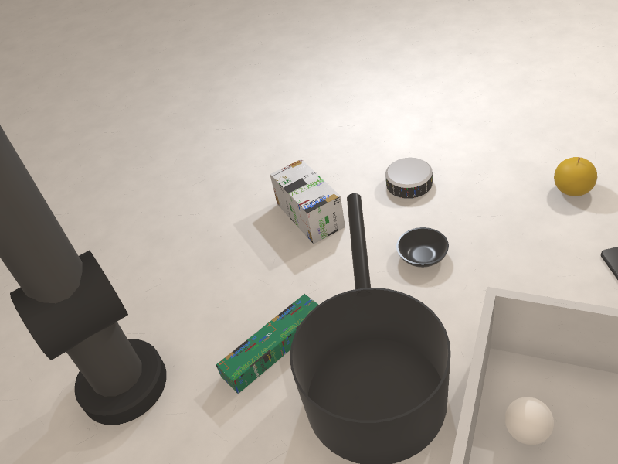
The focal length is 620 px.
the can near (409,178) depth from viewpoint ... 111.2 cm
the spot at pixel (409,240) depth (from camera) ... 103.4 cm
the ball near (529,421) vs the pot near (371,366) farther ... the pot
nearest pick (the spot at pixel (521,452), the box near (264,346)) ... the spot at pixel (521,452)
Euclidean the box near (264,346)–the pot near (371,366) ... 15.8 cm
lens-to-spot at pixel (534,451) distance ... 76.1 cm
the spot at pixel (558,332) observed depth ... 80.2 cm
